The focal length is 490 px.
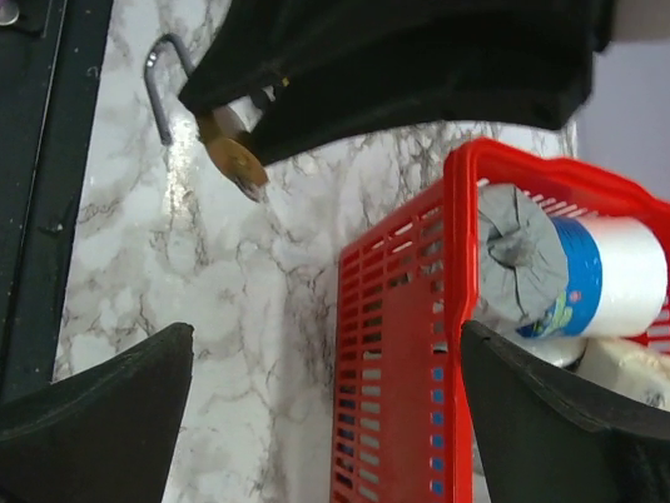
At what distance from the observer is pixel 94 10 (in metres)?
0.481

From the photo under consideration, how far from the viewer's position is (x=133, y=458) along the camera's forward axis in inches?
4.20

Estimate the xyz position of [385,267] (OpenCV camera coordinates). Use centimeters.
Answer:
(4.5, 1.4, 44.1)

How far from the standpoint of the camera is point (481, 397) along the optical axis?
12.4 centimetres

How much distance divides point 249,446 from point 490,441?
398 mm

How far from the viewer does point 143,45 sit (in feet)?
1.620

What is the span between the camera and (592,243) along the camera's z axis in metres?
0.405

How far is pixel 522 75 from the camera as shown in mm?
159

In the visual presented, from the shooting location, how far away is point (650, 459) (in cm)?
5.5

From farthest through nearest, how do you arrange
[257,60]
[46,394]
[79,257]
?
1. [79,257]
2. [257,60]
3. [46,394]

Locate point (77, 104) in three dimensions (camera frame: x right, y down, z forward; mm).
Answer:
(-237, -135, 457)

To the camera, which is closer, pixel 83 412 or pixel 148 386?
pixel 83 412

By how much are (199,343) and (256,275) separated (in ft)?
0.287

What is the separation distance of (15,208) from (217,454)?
27.9 cm

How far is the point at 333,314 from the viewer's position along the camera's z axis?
21.20 inches

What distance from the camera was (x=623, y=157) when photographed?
75.2 centimetres

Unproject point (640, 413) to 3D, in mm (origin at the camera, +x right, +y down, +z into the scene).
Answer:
(49, 26, 76)

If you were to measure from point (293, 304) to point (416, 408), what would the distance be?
0.645 ft

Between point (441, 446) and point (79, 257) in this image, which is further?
point (79, 257)

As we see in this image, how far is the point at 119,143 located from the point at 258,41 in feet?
1.164

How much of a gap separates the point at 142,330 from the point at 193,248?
9.1 centimetres

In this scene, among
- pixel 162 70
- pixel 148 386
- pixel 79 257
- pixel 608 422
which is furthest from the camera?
pixel 162 70

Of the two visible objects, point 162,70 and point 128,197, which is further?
point 162,70
